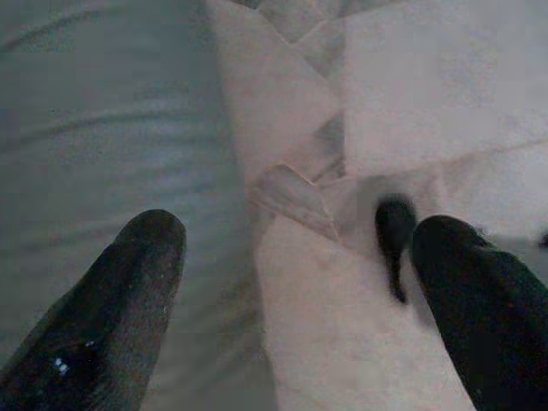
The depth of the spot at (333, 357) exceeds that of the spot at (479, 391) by 24.6 in.
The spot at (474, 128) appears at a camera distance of 23.6 in.
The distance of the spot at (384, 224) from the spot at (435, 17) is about 14.2 in.
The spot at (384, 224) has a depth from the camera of 25.0 in.
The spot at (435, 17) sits 23.4 in from the camera.
